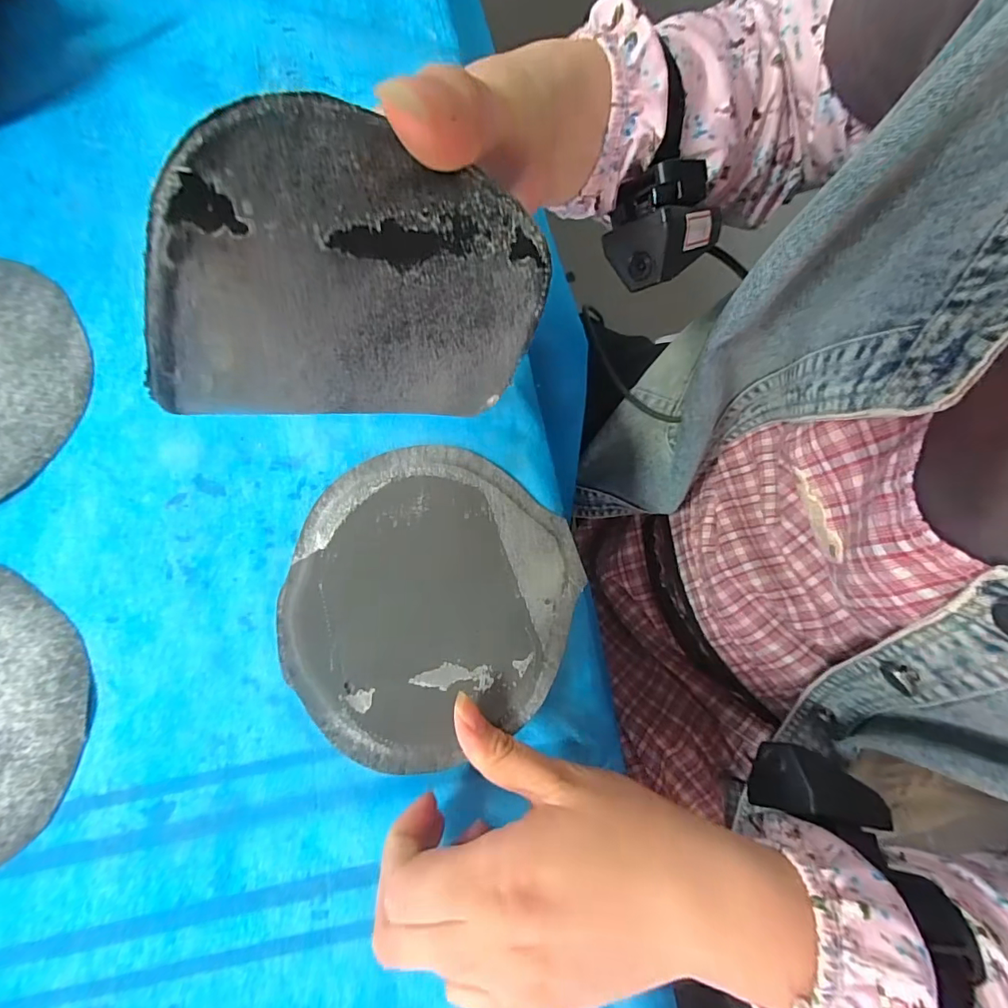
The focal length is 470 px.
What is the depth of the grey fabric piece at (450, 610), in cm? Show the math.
Edges: (430, 444), (430, 773)
Real span ≈ 15.8 cm
Span in the image = 773 − 444 = 329 px
Depth = focal length × real span / span in the image = 470 × 15.8 / 329 = 22.6 cm
